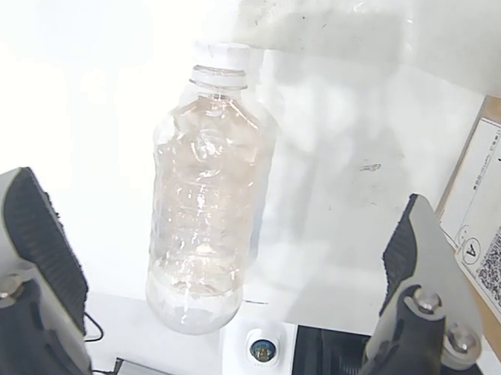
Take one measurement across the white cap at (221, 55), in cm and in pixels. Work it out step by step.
True size ~ 2.8 cm
Edges: (193, 53), (249, 58)
Size in the image = sqrt((249 - 193)**2 + (58 - 53)**2) = 56 px
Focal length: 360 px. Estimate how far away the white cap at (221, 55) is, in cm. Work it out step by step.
Distance from the camera = focal length * true size / size in the image = 360 * 2.8 / 56 = 18.0 cm
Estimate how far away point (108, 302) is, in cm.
115.9
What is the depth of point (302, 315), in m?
0.30
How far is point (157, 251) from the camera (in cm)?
22.1
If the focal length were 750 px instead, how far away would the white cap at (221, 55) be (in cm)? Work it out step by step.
Distance from the camera = focal length * true size / size in the image = 750 * 2.8 / 56 = 37.5 cm
